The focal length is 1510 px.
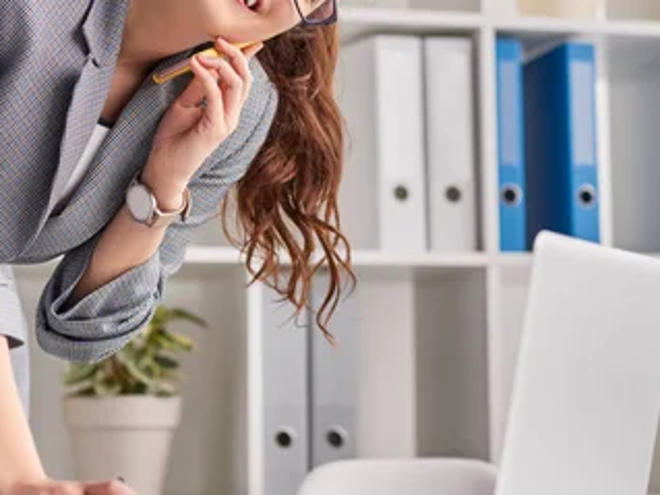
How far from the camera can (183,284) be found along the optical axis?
103 inches

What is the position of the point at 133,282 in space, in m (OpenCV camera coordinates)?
(-0.19, 0.03, 1.43)

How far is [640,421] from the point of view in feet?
3.30

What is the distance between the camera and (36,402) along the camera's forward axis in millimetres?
2581

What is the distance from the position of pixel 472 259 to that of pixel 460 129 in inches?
8.6

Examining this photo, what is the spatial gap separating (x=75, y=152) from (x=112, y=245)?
117 millimetres

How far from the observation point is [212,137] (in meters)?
1.35

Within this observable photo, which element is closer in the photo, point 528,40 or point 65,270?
point 65,270

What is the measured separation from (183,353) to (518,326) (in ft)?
2.00

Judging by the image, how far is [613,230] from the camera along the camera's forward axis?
278cm

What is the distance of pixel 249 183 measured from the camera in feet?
5.44

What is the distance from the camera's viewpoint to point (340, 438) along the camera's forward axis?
2472mm

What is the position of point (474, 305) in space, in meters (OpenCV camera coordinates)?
(0.24, 0.10, 2.53)

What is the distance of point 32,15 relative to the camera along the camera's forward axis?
1.25 m

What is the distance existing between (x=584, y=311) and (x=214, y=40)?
596 mm

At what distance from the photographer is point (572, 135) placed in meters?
2.55

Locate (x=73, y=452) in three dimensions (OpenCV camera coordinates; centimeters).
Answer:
(-41, 33, 244)

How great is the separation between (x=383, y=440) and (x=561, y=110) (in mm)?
651

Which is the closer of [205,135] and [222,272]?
[205,135]

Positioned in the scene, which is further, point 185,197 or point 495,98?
point 495,98

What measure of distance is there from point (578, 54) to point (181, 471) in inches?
38.7
